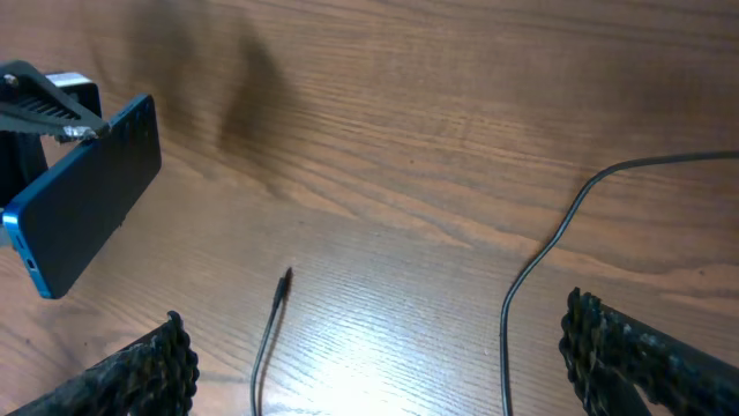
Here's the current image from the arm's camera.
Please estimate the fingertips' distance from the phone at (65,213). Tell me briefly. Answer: roughly 8.7 in
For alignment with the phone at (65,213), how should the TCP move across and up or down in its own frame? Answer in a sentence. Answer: Go 7.1 in left and 1.0 in down.
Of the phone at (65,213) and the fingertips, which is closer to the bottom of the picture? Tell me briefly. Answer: The fingertips are closer to the bottom edge than the phone at (65,213).
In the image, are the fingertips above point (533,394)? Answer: Yes.
